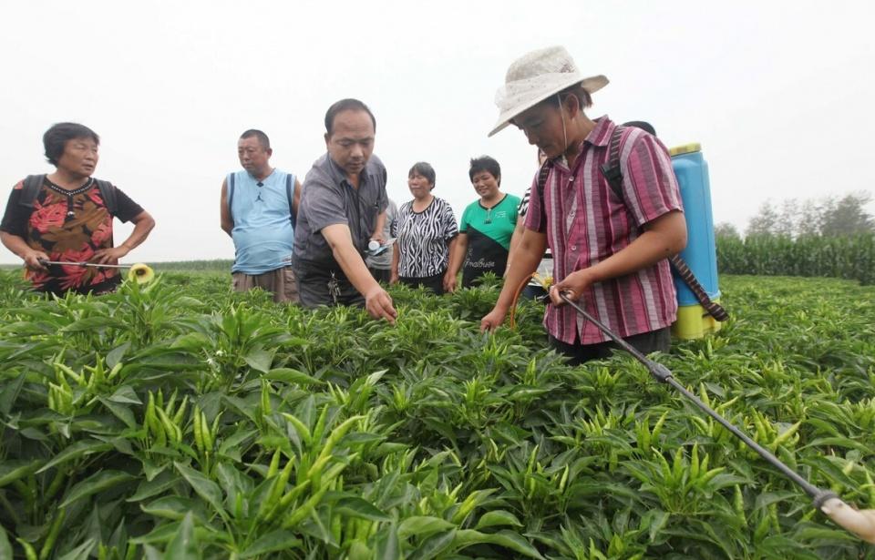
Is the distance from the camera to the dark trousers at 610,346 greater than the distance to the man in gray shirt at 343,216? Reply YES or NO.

NO

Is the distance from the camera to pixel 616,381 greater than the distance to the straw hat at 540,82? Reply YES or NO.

NO

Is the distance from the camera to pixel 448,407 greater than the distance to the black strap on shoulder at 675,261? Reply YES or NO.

NO

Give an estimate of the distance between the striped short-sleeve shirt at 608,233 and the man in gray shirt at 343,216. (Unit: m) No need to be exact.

1.0 m

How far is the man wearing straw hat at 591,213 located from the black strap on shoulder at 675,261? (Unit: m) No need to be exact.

0.3 m

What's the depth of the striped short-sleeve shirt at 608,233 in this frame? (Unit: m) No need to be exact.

1.7 m

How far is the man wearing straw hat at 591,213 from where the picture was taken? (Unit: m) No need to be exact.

1.7 m

